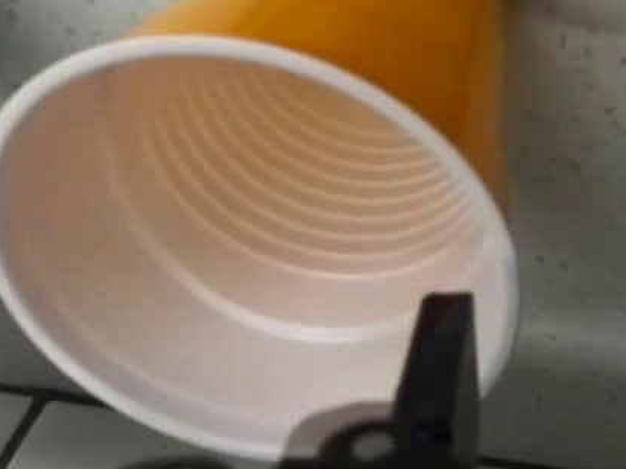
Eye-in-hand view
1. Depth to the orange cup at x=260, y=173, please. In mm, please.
Maybe 243 mm.
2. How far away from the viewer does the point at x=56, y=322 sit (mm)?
Looks like 220 mm.
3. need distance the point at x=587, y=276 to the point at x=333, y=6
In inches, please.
About 7 in.
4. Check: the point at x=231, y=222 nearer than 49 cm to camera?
Yes
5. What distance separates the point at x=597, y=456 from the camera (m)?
Looks like 0.37 m.
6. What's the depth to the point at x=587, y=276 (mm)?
Approximately 326 mm.
